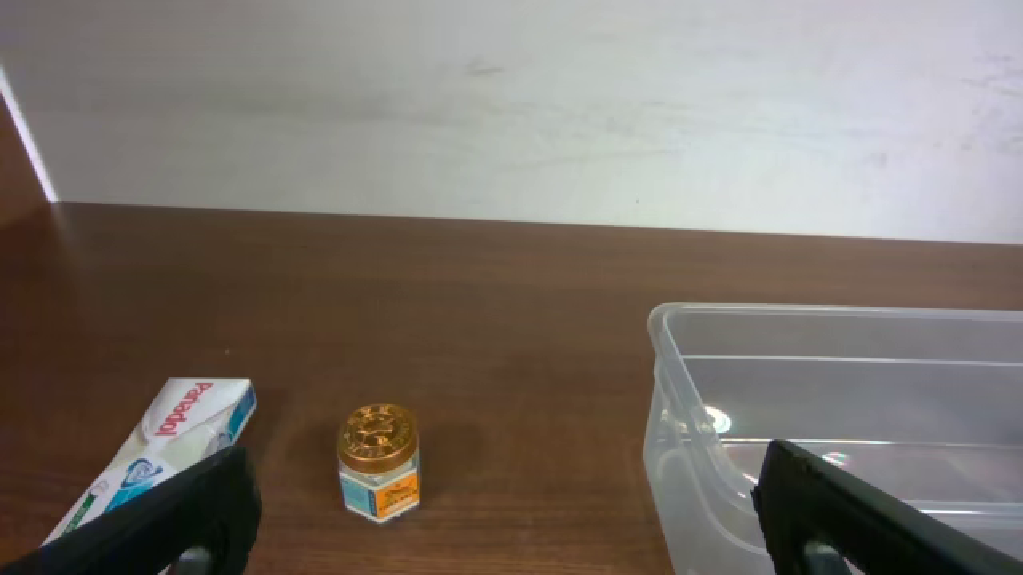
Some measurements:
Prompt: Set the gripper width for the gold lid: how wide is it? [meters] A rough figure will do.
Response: Roughly 0.04 meters

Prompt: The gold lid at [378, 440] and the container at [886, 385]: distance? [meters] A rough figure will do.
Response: Roughly 0.30 meters

